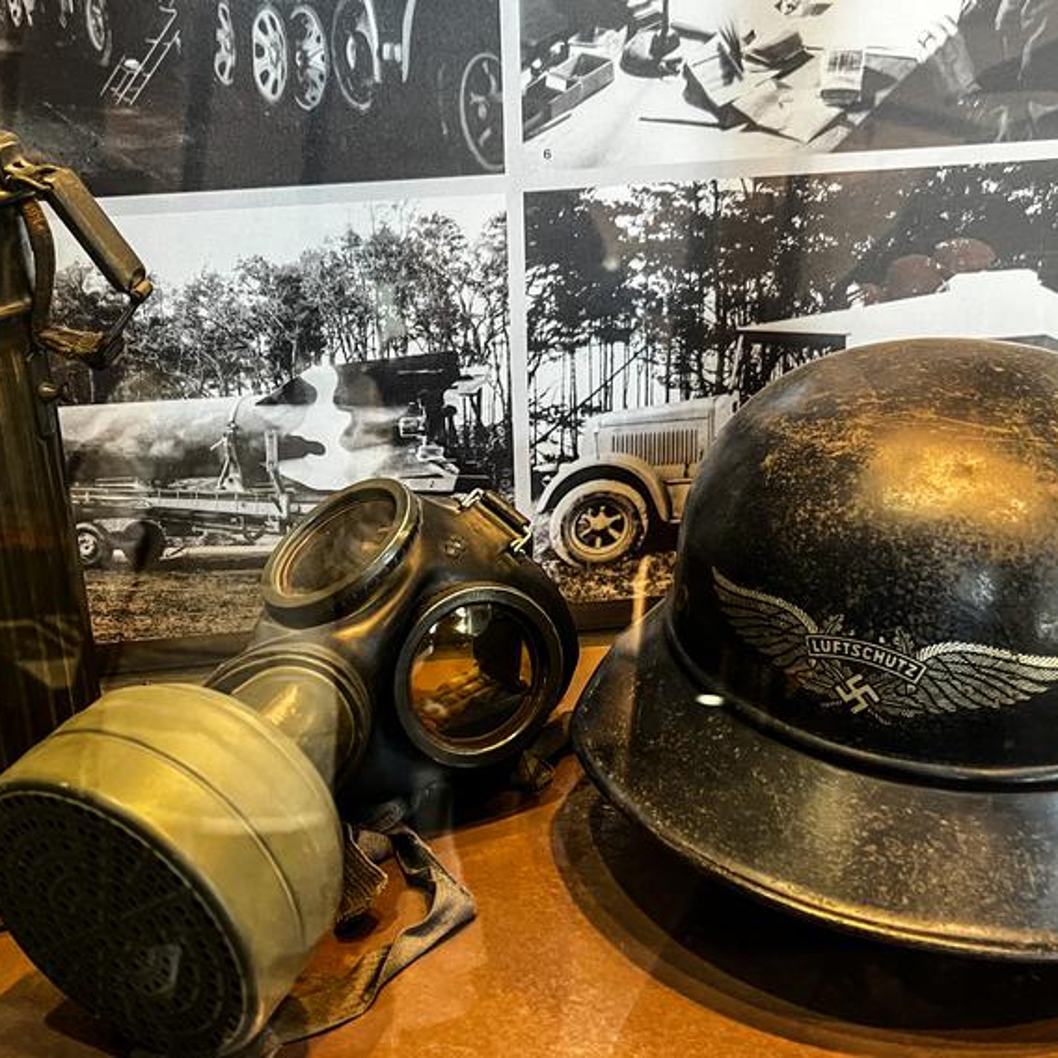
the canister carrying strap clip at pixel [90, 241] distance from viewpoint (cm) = 51.6
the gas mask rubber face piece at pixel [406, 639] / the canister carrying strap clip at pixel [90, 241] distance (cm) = 17.5
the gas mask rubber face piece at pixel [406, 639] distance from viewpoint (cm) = 57.7
